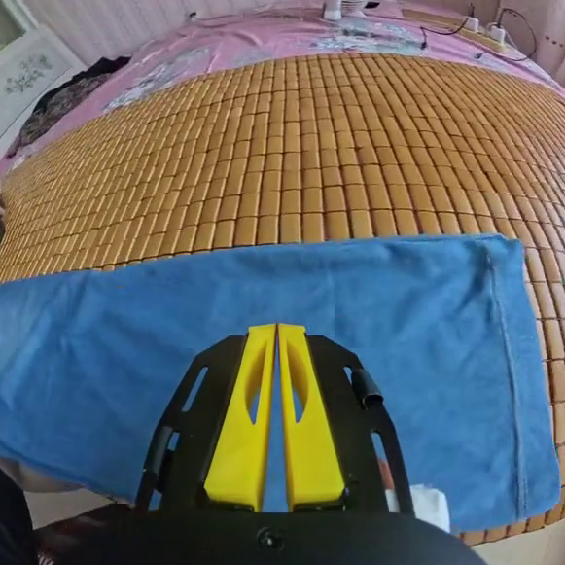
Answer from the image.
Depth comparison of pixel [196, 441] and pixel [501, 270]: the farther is pixel [501, 270].
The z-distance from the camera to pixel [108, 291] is 25.9 cm.
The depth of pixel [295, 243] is 23.7 cm.
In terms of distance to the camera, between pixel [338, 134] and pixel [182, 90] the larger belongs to pixel [182, 90].
